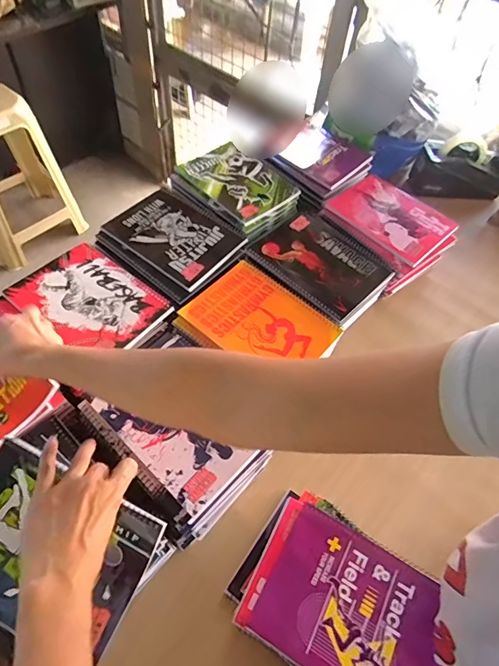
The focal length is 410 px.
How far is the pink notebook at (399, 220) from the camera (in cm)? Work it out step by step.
Edge pixels: (349, 188), (438, 248)
True size ≈ 19.5 cm
Size in pixels = √((438 - 349)² + (248 - 188)²) = 107 px
Depth = focal length × true size / size in pixels = 410 × 19.5 / 107 = 74.7 cm
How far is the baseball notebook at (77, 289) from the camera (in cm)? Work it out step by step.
Edge pixels: (3, 292), (172, 311)
True size ≈ 24.9 cm
Size in pixels = √((172 - 3)² + (311 - 292)²) = 170 px
Depth = focal length × true size / size in pixels = 410 × 24.9 / 170 = 60.1 cm
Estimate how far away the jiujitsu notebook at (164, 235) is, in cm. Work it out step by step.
Edge pixels: (100, 230), (246, 242)
True size ≈ 24.4 cm
Size in pixels = √((246 - 100)² + (242 - 230)²) = 146 px
Depth = focal length × true size / size in pixels = 410 × 24.4 / 146 = 68.5 cm
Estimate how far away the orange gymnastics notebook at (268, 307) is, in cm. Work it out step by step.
Edge pixels: (219, 277), (328, 355)
True size ≈ 19.3 cm
Size in pixels = √((328 - 219)² + (355 - 277)²) = 134 px
Depth = focal length × true size / size in pixels = 410 × 19.3 / 134 = 59.1 cm
